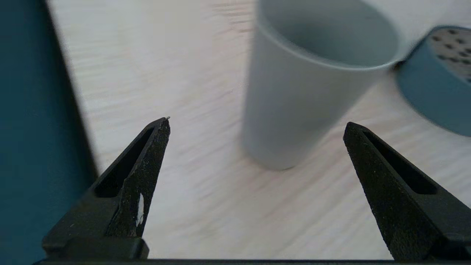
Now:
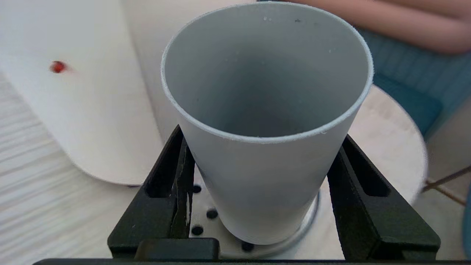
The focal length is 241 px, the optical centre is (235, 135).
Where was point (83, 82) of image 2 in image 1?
out of view
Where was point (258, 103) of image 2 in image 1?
out of view
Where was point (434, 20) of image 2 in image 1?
out of view
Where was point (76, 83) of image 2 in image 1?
out of view
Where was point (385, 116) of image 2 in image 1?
out of view
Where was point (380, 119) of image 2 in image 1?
out of view
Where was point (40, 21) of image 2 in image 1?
out of view
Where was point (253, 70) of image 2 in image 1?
out of view
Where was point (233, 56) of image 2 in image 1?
out of view
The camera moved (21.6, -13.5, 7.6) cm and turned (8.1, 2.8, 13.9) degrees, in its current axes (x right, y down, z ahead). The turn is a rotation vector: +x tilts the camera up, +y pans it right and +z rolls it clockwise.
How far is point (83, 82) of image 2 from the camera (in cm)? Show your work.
Match in image 1: out of view, so can't triangulate
Estimated depth ≈ 15.4 cm
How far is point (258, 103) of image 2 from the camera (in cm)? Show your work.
Match in image 1: out of view, so can't triangulate
Estimated depth ≈ 14.4 cm
